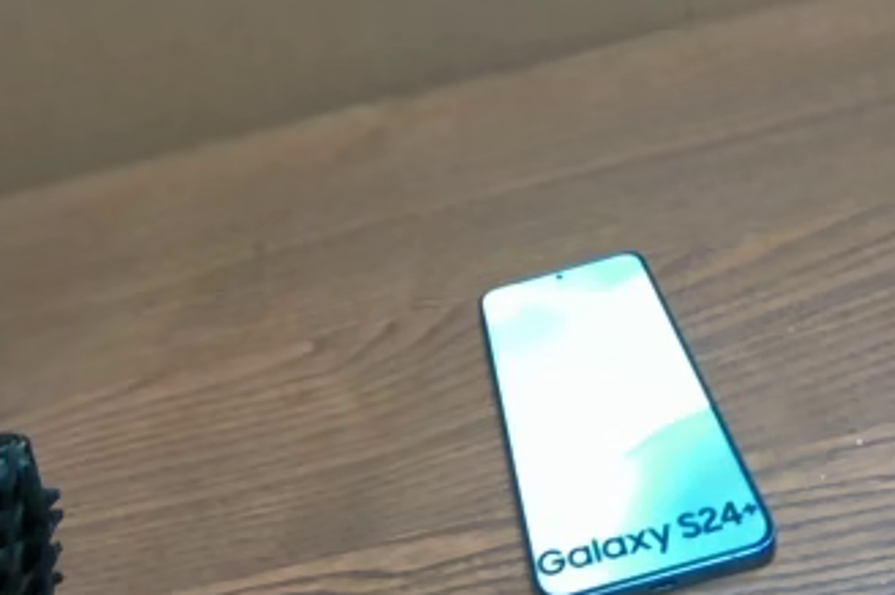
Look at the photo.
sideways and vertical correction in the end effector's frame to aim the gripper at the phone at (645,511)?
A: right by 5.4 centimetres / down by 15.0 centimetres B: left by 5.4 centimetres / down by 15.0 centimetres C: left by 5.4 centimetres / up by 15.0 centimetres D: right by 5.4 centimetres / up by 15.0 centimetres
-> A
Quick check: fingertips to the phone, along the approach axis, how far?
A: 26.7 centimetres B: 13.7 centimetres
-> B
